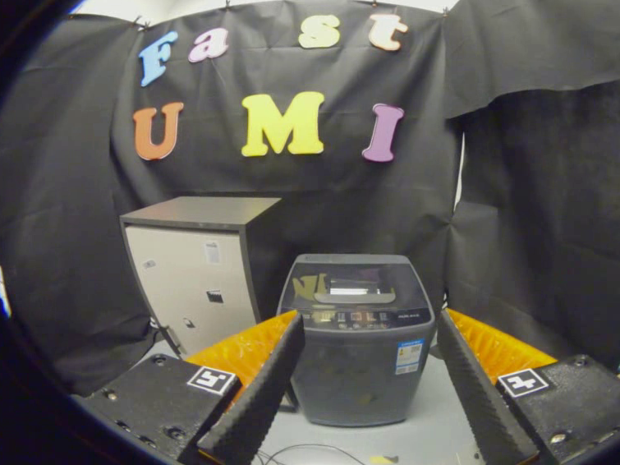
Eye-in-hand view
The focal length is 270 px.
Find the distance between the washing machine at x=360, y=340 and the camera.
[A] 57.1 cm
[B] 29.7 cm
A
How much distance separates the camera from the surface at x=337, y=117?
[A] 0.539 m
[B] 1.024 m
B
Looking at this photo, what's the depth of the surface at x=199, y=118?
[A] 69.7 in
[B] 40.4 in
B
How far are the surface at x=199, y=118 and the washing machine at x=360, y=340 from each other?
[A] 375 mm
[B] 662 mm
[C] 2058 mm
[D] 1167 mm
D
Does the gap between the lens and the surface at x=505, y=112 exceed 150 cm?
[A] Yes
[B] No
B
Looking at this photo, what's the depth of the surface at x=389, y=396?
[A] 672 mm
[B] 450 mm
A
